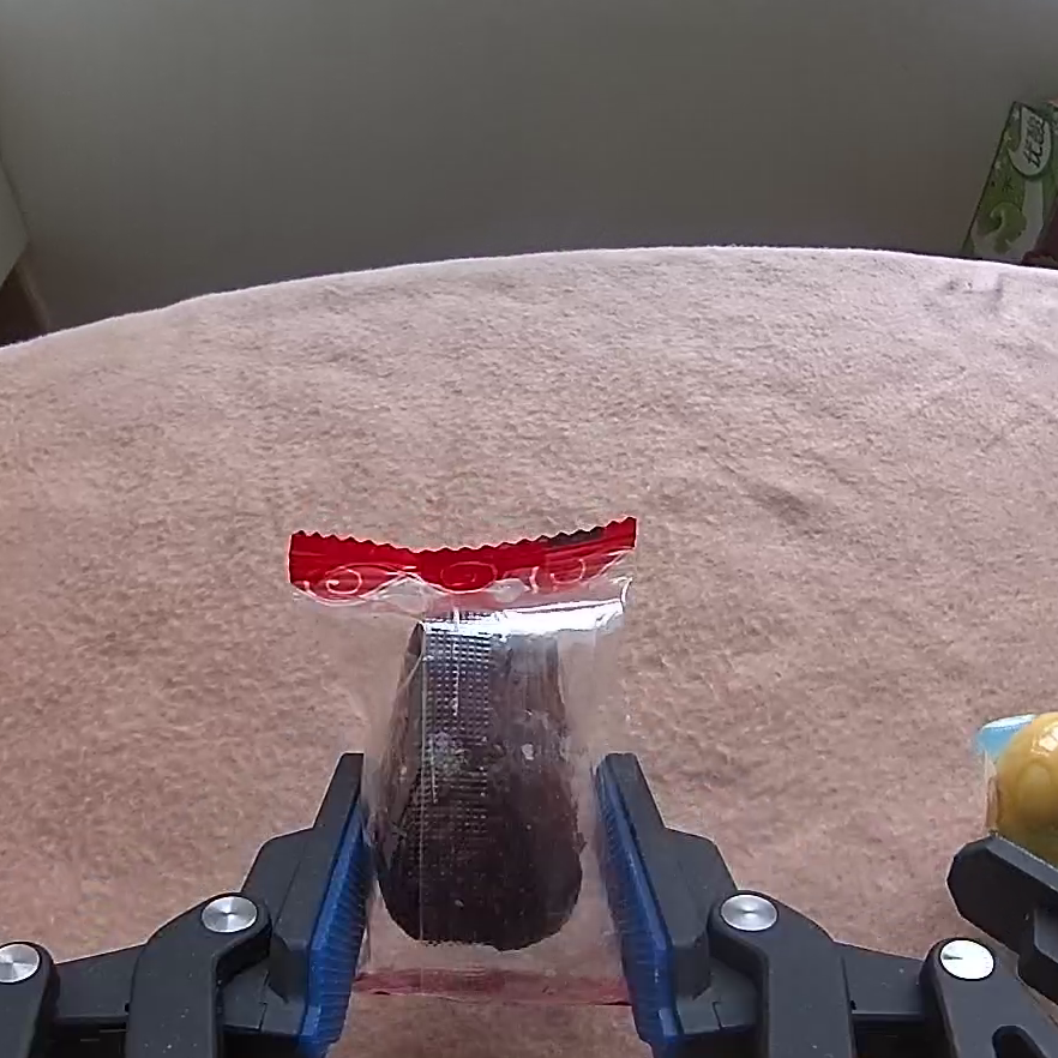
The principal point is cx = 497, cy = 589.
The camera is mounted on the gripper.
(1) Measured from the camera, what are the coordinates of the dark brown snack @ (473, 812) along x forward, y left, z up? Please use meters.
Solution: (0.089, 0.002, -0.028)
